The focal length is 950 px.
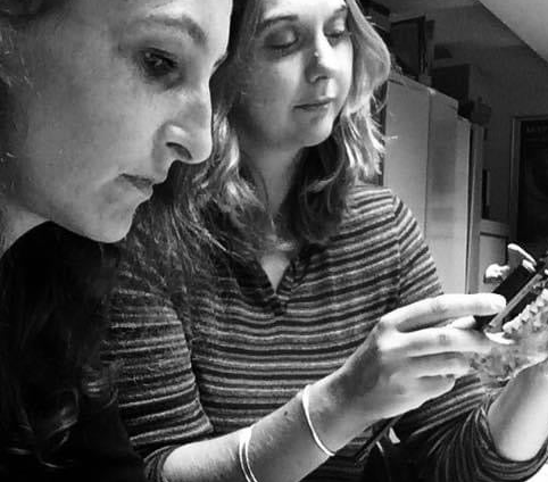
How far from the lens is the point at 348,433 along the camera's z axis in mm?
1117

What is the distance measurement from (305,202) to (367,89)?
0.24 metres

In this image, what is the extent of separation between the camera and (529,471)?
1.25m

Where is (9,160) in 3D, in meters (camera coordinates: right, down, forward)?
(-0.23, -0.07, 0.83)

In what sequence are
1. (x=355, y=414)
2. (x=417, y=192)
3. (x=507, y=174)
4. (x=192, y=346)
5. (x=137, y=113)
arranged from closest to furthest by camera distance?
1. (x=137, y=113)
2. (x=355, y=414)
3. (x=192, y=346)
4. (x=417, y=192)
5. (x=507, y=174)

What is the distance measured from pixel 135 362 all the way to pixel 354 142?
559mm

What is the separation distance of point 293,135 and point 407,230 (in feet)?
0.93

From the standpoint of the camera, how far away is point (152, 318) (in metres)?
1.26

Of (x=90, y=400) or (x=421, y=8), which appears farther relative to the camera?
(x=421, y=8)

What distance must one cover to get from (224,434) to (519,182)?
18.2 ft

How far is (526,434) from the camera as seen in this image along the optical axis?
3.99 feet

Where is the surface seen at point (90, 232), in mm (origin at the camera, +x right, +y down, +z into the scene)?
(-164, -8, 845)

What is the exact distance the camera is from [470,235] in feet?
18.5

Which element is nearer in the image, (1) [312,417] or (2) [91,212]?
(2) [91,212]

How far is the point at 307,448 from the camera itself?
3.63ft

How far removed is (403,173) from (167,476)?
11.9ft

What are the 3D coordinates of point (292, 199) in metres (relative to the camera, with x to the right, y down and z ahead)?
(0.03, -0.06, 1.51)

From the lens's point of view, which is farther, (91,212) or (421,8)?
(421,8)

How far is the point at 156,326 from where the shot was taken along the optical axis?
49.5 inches

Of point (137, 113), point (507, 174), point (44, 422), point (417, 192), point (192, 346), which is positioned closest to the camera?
point (137, 113)

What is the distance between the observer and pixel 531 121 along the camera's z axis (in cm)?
646

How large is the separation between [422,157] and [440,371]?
384 centimetres

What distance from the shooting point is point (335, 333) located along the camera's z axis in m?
1.44
